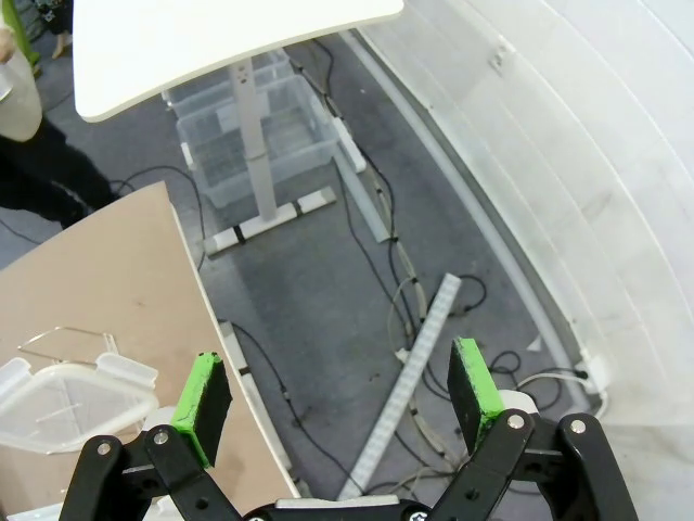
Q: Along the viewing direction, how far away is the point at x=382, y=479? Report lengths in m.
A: Looks like 1.150 m.
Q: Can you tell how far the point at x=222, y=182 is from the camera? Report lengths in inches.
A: Somewhere near 54.2 in.
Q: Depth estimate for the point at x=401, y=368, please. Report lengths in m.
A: 1.288 m, roughly.
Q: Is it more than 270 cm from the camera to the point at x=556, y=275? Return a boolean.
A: false
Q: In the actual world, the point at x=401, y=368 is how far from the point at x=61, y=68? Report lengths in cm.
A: Straight line: 241.3 cm.
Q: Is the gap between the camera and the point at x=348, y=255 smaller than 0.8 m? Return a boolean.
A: false
